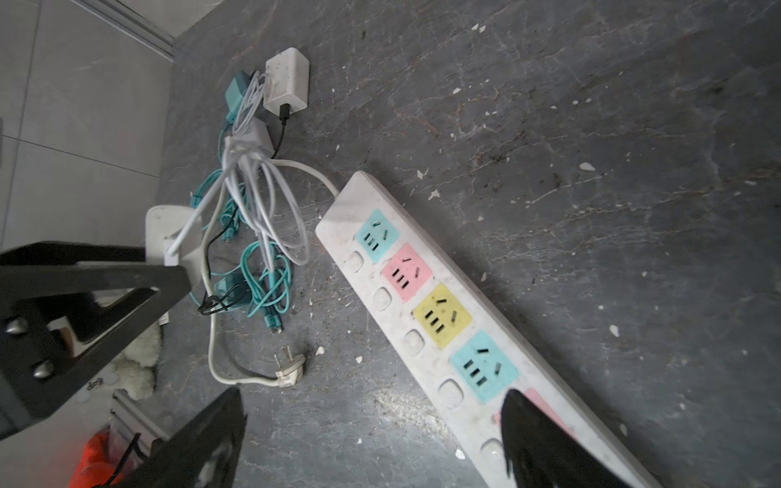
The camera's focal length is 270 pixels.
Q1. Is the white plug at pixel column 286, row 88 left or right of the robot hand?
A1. left

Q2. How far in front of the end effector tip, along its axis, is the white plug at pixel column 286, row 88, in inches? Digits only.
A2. 12.0

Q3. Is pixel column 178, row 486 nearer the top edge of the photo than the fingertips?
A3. no

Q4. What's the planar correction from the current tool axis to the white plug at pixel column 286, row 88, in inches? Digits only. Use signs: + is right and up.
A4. [-4.3, 3.8]

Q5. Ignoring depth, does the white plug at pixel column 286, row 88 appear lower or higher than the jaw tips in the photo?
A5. higher

